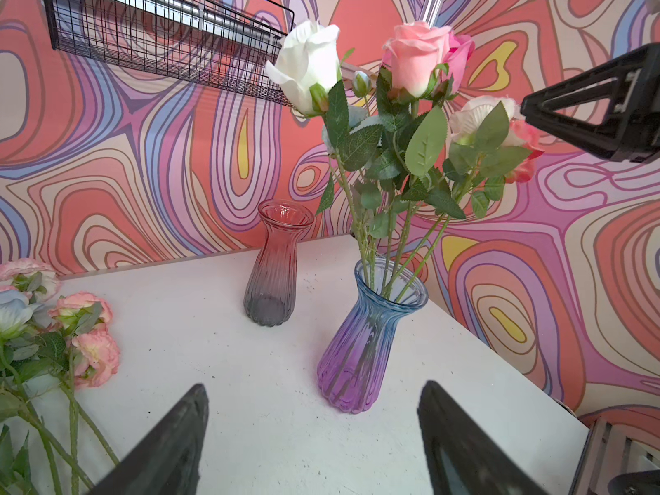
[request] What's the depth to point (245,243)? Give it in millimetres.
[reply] About 764mm from the camera.
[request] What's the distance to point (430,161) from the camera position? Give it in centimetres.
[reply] About 30.0cm from the camera.
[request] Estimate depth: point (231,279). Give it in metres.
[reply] It's roughly 0.622m from the lens.
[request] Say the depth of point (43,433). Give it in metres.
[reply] 0.289m or so.
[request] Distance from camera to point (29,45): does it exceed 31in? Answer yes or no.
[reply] no
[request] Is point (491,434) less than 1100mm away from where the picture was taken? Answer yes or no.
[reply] yes
